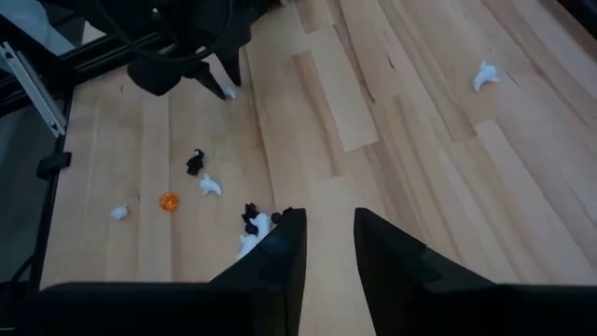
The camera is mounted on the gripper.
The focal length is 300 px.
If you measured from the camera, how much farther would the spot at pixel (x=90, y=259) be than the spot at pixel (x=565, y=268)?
~0.132 metres
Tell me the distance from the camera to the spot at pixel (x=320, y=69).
~0.415 metres
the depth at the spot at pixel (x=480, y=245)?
~0.279 metres
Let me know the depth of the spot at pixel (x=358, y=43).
~0.417 metres
